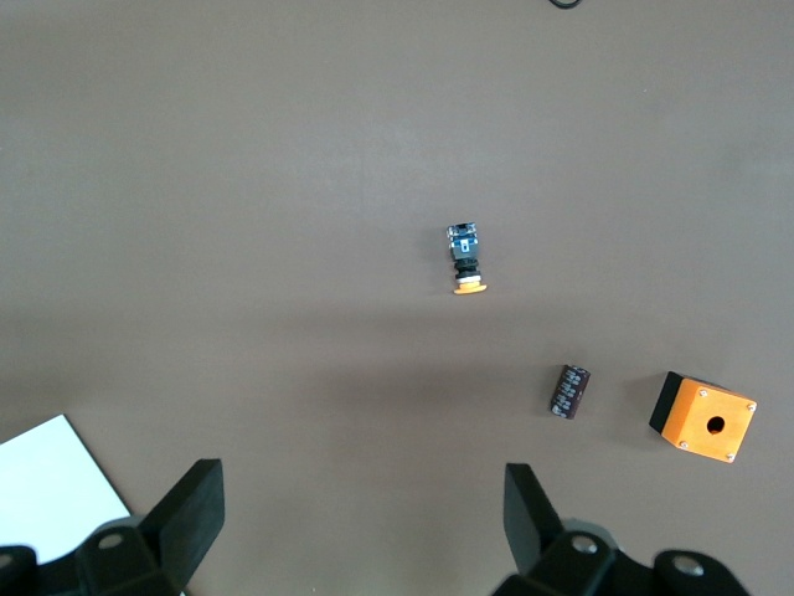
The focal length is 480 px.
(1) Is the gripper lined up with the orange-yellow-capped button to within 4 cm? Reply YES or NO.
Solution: NO.
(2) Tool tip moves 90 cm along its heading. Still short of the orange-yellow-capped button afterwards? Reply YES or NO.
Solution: NO.
